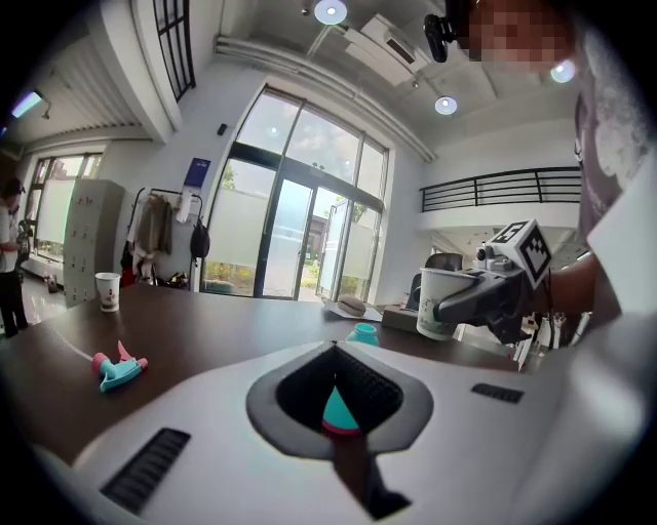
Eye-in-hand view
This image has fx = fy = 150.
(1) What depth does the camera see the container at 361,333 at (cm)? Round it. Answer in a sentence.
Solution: The estimated depth of the container at 361,333 from the camera is 17 cm.
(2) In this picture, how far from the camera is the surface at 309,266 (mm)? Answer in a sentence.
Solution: The estimated depth of the surface at 309,266 from the camera is 3255 mm.
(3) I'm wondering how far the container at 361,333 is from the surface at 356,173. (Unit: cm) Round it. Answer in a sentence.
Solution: The estimated distance from the container at 361,333 to the surface at 356,173 is 374 cm.
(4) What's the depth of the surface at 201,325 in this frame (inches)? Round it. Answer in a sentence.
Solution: The surface at 201,325 is at a depth of 12 in.
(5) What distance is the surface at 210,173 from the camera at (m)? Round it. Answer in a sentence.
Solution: The estimated depth of the surface at 210,173 from the camera is 1.74 m.
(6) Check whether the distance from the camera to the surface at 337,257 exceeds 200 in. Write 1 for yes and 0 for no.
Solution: 0
